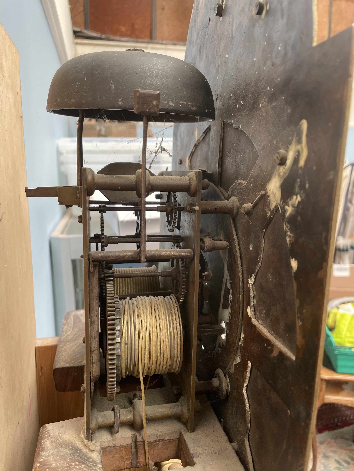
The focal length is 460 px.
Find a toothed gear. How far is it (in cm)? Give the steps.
Pixel: (110, 340)
Opposite edges: (109, 279), (111, 400)
Apparent span = √((111 − 109)² + (400 − 279)²) = 121 px
Real span ≈ 7.3 cm
Depth = focal length × real span / apparent span = 460 × 7.3 / 121 = 27.8 cm
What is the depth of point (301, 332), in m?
0.225
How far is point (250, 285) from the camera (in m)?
0.273
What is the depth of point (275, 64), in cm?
24.6
